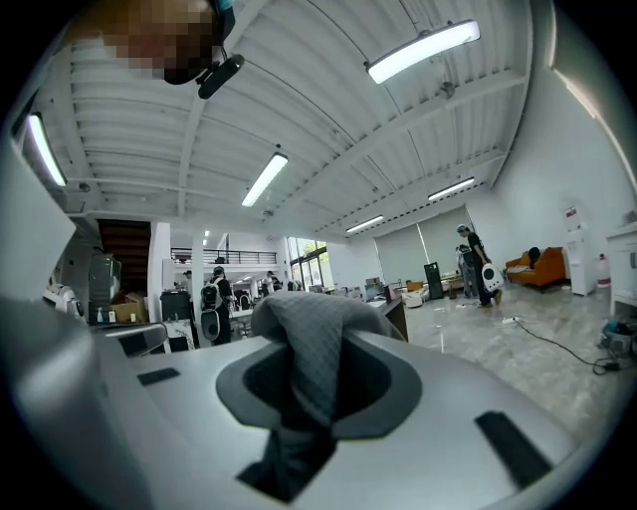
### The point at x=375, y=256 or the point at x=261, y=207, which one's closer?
The nearer one is the point at x=261, y=207.

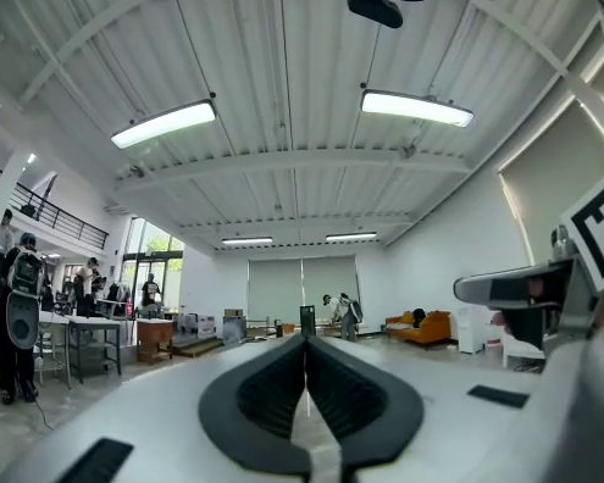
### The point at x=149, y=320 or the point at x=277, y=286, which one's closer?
The nearer one is the point at x=149, y=320.

